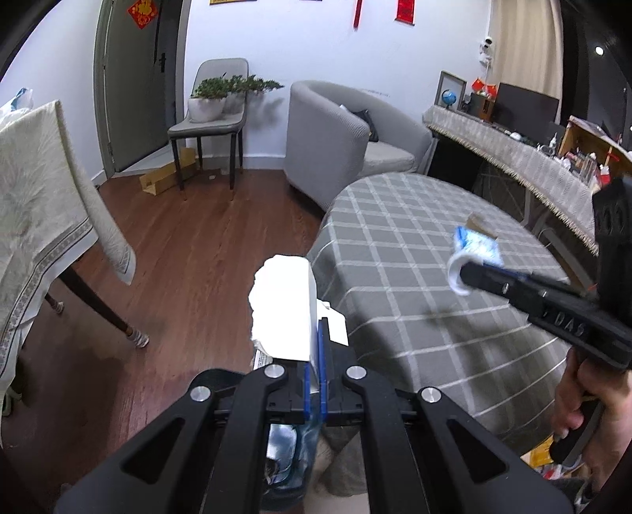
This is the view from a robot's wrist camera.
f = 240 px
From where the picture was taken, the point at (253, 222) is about 115.6cm away.
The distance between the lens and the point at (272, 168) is 166.1cm.
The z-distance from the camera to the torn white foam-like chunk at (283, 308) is 11.0cm.
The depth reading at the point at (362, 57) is 114.4cm.
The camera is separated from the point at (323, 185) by 106.2cm.
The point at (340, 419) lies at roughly 6.7cm from the camera.
